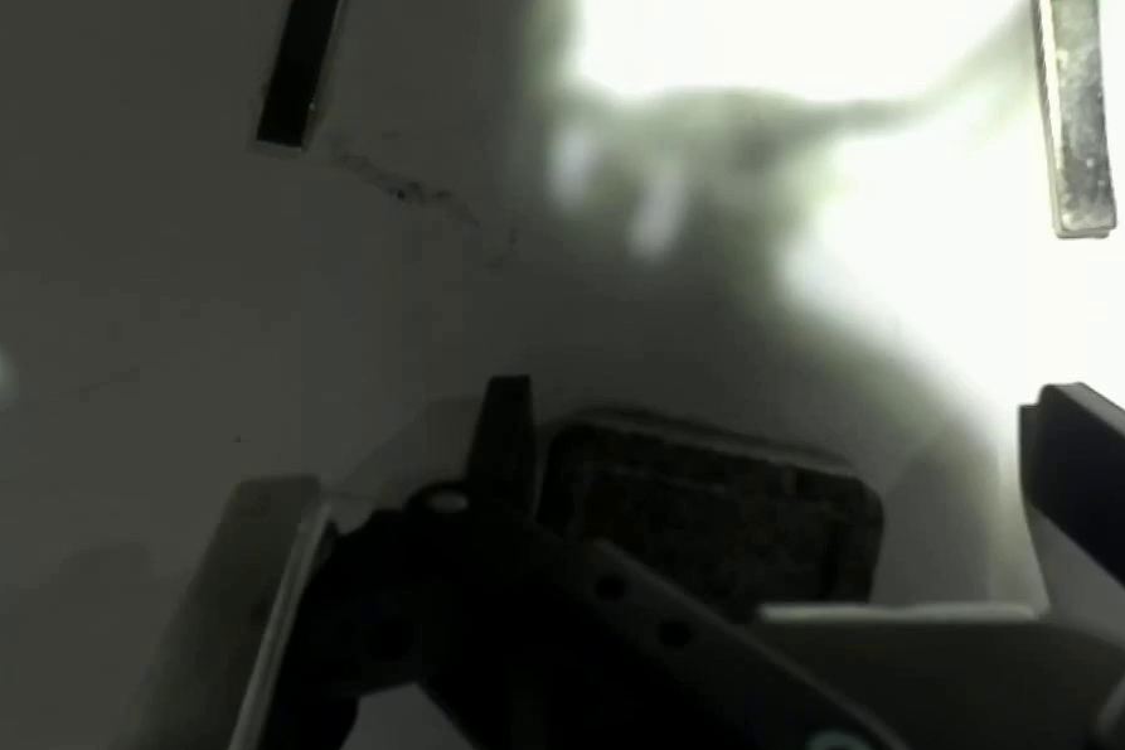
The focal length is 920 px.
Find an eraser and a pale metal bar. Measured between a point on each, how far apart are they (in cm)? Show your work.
Eraser: pixel (712, 514), depth ≈ 16.3 cm
Pale metal bar: pixel (1073, 64), depth ≈ 17.5 cm
Offset in the image plane ≈ 10.8 cm
Depth offset = 17.5 − 16.3 = 1.2 cm
Straight-line distance = √(offset in the image plane² + depth offset²) = √(10.8² + 1.2²) = 10.9 cm
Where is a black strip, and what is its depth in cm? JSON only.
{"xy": [315, 15], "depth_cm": 19.0}
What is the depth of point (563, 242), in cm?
17.9
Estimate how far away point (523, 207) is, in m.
0.181
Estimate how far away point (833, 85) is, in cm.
17.8
